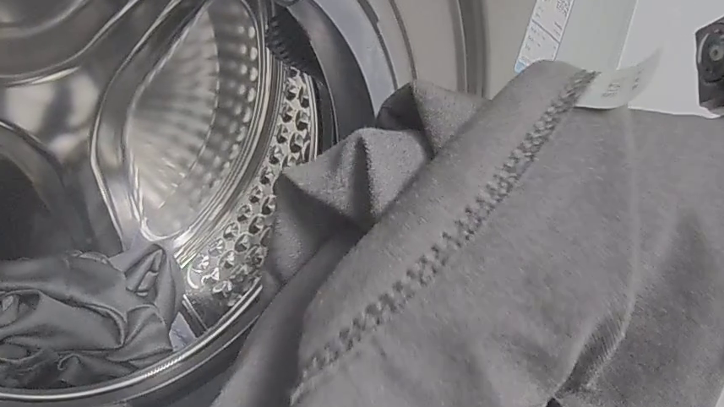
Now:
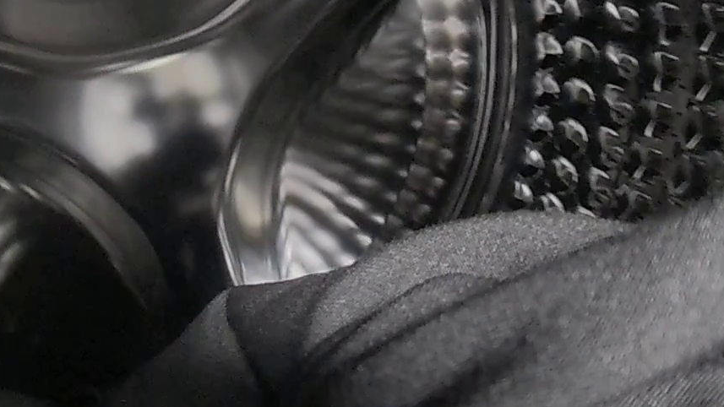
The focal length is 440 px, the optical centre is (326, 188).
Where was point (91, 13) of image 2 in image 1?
[14, 51]
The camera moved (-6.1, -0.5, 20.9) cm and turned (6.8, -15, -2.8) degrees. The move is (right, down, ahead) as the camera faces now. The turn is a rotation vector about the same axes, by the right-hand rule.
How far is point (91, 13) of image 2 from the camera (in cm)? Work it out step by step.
Same point in image 1: (14, 51)
Lens distortion: too large to triangulate
Estimated depth ≈ 18.2 cm
